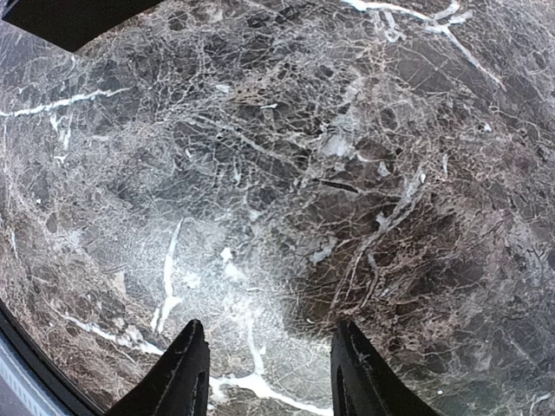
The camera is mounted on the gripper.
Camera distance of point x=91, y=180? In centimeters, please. 17.7 cm
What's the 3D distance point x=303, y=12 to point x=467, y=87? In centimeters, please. 9.6 cm
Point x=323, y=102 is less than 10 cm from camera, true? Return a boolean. false
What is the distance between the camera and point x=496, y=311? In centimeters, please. 11.2 cm
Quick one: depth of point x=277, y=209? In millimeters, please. 143 mm
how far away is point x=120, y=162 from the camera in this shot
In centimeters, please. 17.0 cm
